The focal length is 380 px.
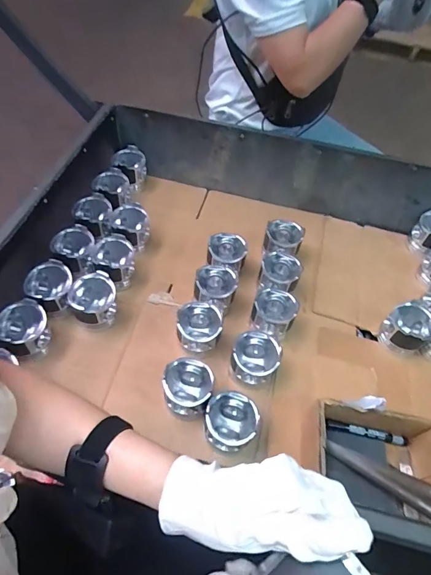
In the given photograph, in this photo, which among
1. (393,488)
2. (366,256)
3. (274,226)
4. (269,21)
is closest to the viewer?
(393,488)

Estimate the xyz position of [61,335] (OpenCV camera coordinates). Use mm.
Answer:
(-287, 89, 708)

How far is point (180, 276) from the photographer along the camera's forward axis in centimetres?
83.7

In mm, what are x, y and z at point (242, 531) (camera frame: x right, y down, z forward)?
(18, 159, 249)

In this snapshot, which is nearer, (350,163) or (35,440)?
(35,440)

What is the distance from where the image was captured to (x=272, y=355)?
2.276 feet

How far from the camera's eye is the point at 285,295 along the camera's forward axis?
738 millimetres

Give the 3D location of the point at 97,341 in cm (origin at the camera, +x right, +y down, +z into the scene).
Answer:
(-22.2, 10.2, 71.4)

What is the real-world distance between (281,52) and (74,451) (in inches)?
31.12

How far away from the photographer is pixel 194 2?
7.738ft

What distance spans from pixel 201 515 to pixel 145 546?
0.259 meters

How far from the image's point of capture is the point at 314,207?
98.9 cm

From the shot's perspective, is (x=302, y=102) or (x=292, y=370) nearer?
(x=292, y=370)

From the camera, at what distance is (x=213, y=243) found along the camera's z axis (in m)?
0.828

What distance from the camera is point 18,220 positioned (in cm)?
63.9

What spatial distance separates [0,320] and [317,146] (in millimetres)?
731

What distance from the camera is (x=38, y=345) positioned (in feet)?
2.180

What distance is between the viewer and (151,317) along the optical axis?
75.6 centimetres

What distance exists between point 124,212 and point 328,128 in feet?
2.305

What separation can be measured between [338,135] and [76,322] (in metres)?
0.953

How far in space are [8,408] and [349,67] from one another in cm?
206.7

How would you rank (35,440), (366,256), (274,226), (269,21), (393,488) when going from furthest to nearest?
(366,256)
(274,226)
(269,21)
(393,488)
(35,440)

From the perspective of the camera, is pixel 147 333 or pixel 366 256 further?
pixel 366 256
